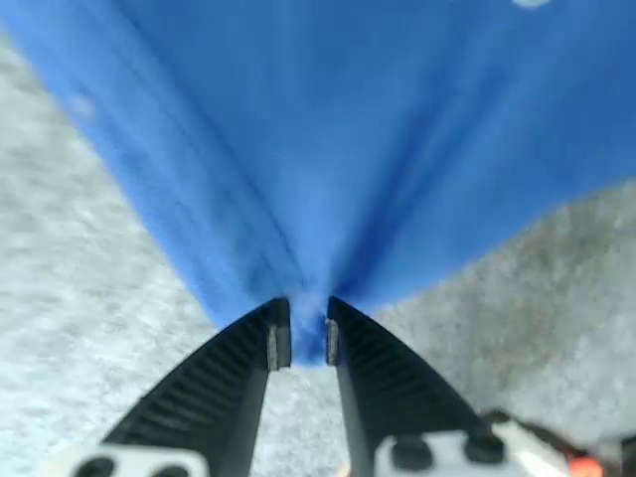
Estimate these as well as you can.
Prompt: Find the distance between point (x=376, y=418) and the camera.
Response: It's 0.085 m away.

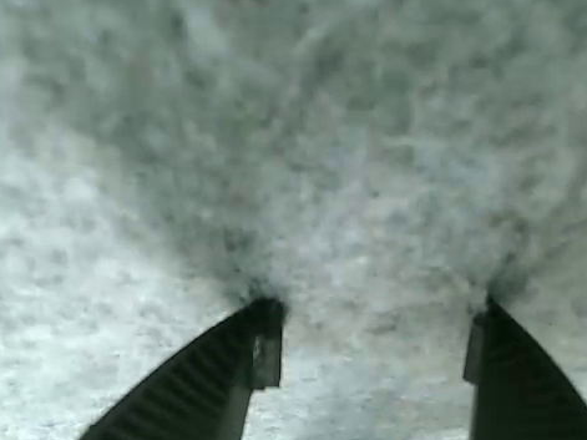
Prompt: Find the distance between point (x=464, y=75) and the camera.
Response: It's 0.076 m away.

